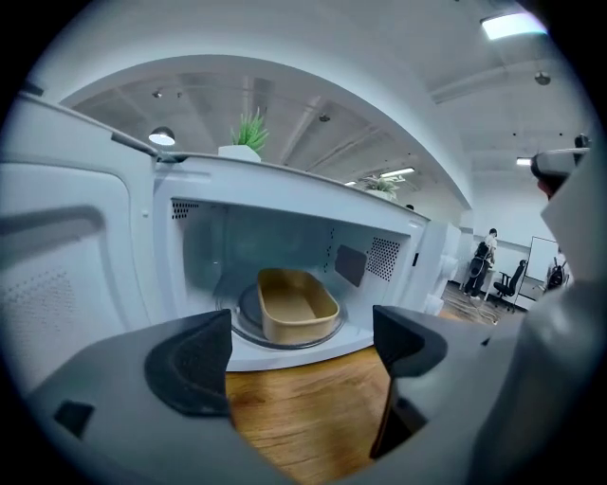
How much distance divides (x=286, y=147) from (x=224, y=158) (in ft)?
18.132

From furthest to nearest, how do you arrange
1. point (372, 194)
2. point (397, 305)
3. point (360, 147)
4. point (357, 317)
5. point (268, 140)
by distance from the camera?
1. point (268, 140)
2. point (360, 147)
3. point (357, 317)
4. point (397, 305)
5. point (372, 194)

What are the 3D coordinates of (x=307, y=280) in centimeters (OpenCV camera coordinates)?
(0.6, 8.3, 29.6)

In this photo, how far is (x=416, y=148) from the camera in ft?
4.291

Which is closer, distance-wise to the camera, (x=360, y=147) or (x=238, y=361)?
(x=238, y=361)

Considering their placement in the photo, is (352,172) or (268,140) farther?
(352,172)

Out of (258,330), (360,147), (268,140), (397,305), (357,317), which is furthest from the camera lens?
(268,140)

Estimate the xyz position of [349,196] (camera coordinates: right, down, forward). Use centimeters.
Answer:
(4.2, -4.3, 12.8)

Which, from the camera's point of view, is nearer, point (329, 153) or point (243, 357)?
point (243, 357)

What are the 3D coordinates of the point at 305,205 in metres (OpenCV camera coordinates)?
(0.001, -0.031, 0.117)

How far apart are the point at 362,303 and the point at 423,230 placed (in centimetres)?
17.1

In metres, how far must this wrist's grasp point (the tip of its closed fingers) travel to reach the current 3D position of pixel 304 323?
0.061

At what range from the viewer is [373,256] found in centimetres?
24.9

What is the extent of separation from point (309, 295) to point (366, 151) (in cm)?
461.8

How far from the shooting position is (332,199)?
12.3cm

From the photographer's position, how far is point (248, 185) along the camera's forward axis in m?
0.098

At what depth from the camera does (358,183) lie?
522.7cm

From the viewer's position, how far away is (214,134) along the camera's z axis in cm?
352.4

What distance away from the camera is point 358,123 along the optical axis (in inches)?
100.62

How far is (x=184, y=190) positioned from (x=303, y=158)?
5.991 m

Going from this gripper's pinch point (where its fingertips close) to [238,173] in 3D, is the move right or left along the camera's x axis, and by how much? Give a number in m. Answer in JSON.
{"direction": "left", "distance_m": 0.057}

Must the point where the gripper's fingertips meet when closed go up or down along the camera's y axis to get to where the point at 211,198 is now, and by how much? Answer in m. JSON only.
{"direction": "up", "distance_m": 0.086}

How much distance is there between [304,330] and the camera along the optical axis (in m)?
0.157

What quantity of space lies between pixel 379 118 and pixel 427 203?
169.11 inches

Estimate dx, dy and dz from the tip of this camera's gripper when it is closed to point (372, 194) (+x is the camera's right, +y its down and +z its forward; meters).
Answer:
(0.061, -0.102, 0.025)

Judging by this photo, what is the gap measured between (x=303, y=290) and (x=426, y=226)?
0.261m

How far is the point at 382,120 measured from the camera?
1.077 metres
